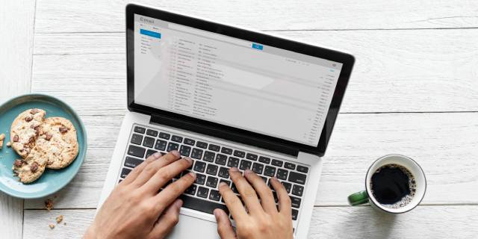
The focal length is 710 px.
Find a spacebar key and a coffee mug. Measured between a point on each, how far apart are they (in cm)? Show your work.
Spacebar key: pixel (202, 205), depth ≈ 107.5 cm
Coffee mug: pixel (392, 185), depth ≈ 109.6 cm
Offset in the image plane ≈ 29.3 cm
Depth offset = 109.6 - 107.5 = 2.1 cm
Total distance = √(offset in the image plane² + depth offset²) = √(29.3² + 2.1²) = 29.4 cm
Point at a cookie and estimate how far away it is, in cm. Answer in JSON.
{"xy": [57, 142], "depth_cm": 112.0}
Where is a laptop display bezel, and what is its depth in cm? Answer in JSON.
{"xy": [249, 37], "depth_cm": 95.7}
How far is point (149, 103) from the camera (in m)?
1.079
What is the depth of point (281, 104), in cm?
102.8
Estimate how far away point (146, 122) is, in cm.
109.8
